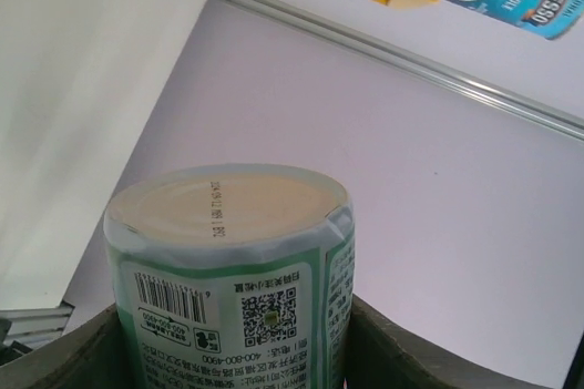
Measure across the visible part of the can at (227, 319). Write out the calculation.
True size ≈ 5.9 cm
Edges: (121, 319), (348, 319)
Size in the image = 348 − 121 = 227 px
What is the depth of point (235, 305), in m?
0.092
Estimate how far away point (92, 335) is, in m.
0.103
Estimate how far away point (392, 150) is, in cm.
86.2
